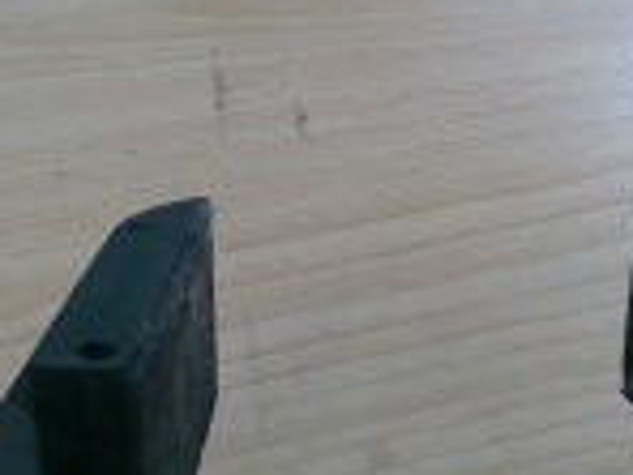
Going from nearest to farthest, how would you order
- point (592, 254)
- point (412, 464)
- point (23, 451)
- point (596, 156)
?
point (23, 451)
point (412, 464)
point (592, 254)
point (596, 156)

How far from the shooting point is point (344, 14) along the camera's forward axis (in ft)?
0.915

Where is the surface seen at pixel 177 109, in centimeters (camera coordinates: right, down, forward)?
(-3.8, -3.5, 25.4)

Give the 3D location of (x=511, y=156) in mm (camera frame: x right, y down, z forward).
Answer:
(49, -20, 231)

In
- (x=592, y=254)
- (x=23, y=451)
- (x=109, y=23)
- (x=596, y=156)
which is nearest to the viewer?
(x=23, y=451)

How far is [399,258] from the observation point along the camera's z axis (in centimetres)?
21.0

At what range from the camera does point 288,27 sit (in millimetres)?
276

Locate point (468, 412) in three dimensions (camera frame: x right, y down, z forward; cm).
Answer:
(3.0, 3.4, 18.2)

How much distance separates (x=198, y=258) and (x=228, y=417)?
91 millimetres

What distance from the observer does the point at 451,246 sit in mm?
212

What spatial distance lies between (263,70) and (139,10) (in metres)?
0.053

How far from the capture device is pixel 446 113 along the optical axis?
0.801 ft

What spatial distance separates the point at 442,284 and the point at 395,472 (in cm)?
4.7

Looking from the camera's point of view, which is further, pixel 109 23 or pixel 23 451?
pixel 109 23

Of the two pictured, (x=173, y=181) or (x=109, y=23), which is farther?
(x=109, y=23)

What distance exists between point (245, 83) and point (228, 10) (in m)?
0.038

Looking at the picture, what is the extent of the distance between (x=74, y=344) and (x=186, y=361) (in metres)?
0.017

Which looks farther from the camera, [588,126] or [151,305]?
[588,126]

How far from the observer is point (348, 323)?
0.199 metres

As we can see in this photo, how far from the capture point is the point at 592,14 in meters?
0.269

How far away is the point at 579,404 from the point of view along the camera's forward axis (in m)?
0.181

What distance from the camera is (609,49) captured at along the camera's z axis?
0.846ft

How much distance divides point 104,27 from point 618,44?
152 mm
